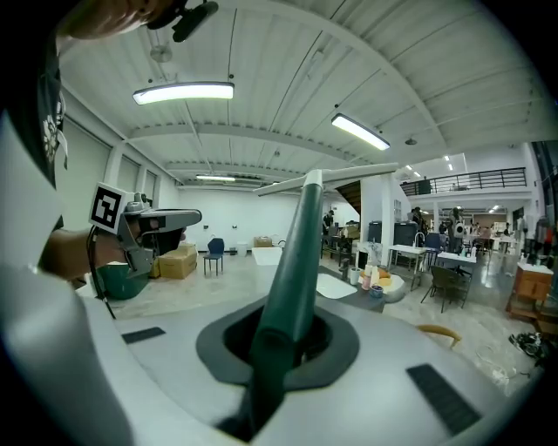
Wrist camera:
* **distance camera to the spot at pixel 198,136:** 6 feet.
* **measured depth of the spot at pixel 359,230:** 15 feet.
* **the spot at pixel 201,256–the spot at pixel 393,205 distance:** 20 feet.
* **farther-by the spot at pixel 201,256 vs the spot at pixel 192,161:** 3 feet.
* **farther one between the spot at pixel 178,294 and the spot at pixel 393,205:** The spot at pixel 393,205.
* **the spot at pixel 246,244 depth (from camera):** 15 feet.
